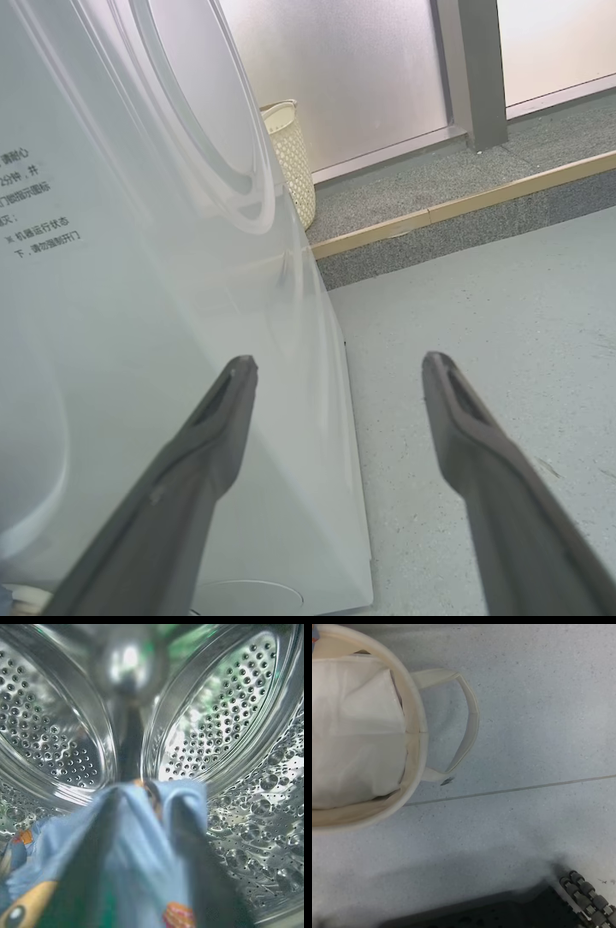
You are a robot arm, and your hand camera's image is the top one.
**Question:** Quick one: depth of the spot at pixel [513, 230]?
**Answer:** 85.6 centimeters.

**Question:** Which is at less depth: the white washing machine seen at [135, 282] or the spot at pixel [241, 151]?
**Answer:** The white washing machine seen at [135, 282].

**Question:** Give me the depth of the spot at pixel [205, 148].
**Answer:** 30.1 centimeters.

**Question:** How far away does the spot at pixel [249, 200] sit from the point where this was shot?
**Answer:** 38.1 centimeters.

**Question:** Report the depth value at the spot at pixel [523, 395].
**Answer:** 55.0 centimeters.

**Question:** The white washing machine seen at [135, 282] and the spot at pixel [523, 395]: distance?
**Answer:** 52.9 centimeters.

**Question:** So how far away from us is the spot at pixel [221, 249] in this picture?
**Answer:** 27.2 centimeters.

